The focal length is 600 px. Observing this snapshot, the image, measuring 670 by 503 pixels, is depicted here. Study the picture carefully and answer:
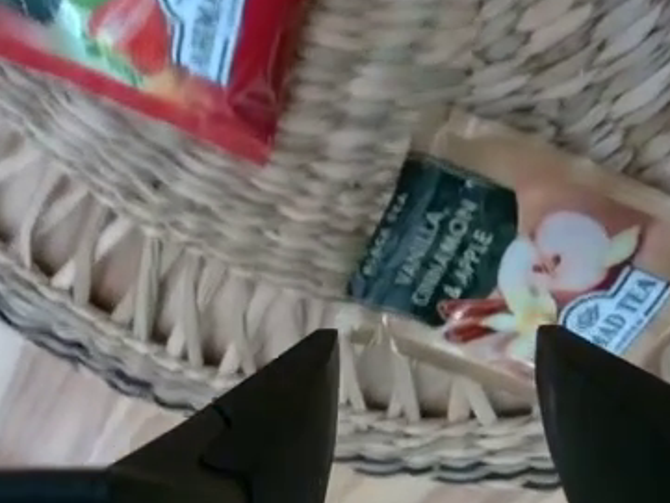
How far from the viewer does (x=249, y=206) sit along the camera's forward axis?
0.14 metres

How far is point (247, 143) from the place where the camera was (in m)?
0.13

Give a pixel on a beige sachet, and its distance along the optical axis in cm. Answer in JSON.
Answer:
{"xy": [550, 266], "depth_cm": 12.8}

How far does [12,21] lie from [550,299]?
0.13 metres

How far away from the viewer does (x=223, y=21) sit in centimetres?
11.3

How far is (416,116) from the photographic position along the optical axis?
121mm

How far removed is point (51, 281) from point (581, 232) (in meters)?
0.14

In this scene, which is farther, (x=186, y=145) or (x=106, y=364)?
(x=106, y=364)

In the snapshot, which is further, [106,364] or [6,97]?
[106,364]

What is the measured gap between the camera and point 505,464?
0.17 meters

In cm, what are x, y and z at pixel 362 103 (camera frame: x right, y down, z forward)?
(0.6, -3.0, 12.3)

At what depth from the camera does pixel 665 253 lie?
12.4cm

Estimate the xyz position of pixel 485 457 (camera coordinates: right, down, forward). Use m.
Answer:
(0.044, 0.060, 0.173)

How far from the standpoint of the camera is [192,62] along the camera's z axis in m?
0.12

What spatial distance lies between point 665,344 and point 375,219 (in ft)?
0.25

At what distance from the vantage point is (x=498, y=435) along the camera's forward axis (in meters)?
0.17

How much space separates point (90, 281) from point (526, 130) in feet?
0.40

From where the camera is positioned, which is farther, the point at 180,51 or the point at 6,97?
the point at 6,97
